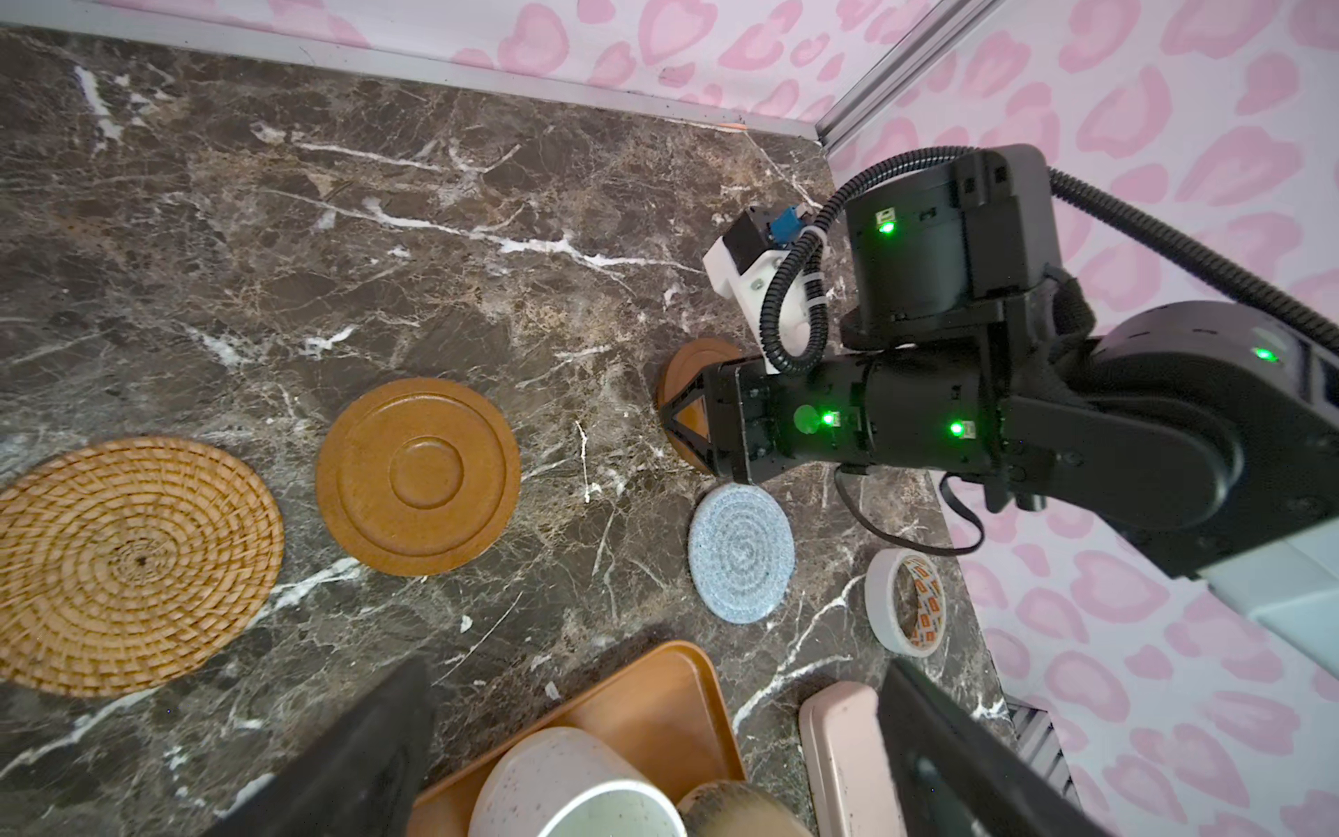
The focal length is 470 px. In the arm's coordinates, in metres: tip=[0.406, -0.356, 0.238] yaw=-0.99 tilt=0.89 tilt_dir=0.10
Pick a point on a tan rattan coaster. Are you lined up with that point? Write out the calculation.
Tan rattan coaster: at (141, 527)
Where the gripper would land if it went straight down: (458, 613)
Error right in the picture ≈ -0.144 m
Error up in the picture ≈ 0.041 m
Picture right, in the arm's axes = (cos(yaw), sin(yaw)) = (cos(-0.99), sin(-0.99)) = (0.549, -0.836)
Picture up, in the arm's axes = (-sin(yaw), cos(yaw)) = (0.836, 0.549)
Move = error right · picture right + error up · picture up = -0.144 · (0.549, -0.836) + 0.041 · (0.836, 0.549) = (-0.045, 0.143) m
Target = tip + move = (0.406, -0.356) + (-0.045, 0.143) = (0.361, -0.213) m
Distance to move = √((-0.045)² + 0.143²) = 0.150 m
Lined up (within 0.02 m)? 0.150 ≥ 0.02, so no
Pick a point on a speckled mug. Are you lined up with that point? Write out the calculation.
Speckled mug: at (560, 789)
Where the gripper would land if it went straight down: (458, 613)
Error right in the picture ≈ 0.036 m
Error up in the picture ≈ -0.064 m
Picture right, in the arm's axes = (cos(yaw), sin(yaw)) = (cos(-0.99), sin(-0.99)) = (0.549, -0.836)
Picture up, in the arm's axes = (-sin(yaw), cos(yaw)) = (0.836, 0.549)
Move = error right · picture right + error up · picture up = 0.036 · (0.549, -0.836) + (-0.064) · (0.836, 0.549) = (-0.034, -0.065) m
Target = tip + move = (0.406, -0.356) + (-0.034, -0.065) = (0.372, -0.421) m
Distance to move = √((-0.034)² + (-0.065)²) = 0.073 m
Lined up (within 0.02 m)? 0.073 ≥ 0.02, so no
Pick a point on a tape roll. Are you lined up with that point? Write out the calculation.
Tape roll: at (881, 605)
Where the gripper would land if it went straight down: (458, 613)
Error right in the picture ≈ 0.368 m
Error up in the picture ≈ -0.010 m
Picture right, in the arm's axes = (cos(yaw), sin(yaw)) = (cos(-0.99), sin(-0.99)) = (0.549, -0.836)
Picture up, in the arm's axes = (-sin(yaw), cos(yaw)) = (0.836, 0.549)
Move = error right · picture right + error up · picture up = 0.368 · (0.549, -0.836) + (-0.010) · (0.836, 0.549) = (0.194, -0.313) m
Target = tip + move = (0.406, -0.356) + (0.194, -0.313) = (0.600, -0.669) m
Distance to move = √(0.194² + (-0.313)²) = 0.368 m
Lined up (within 0.02 m)? 0.368 ≥ 0.02, so no
